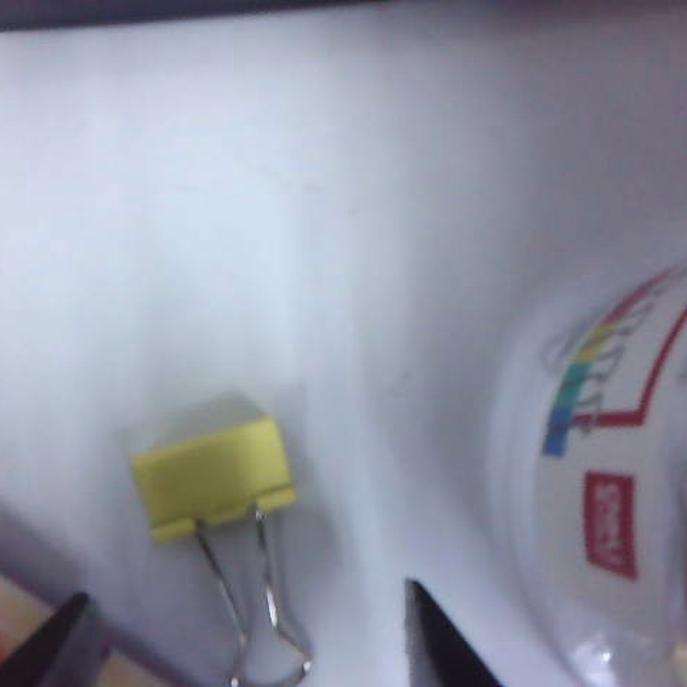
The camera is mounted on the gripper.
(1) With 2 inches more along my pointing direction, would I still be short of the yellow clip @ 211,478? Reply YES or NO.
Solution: NO
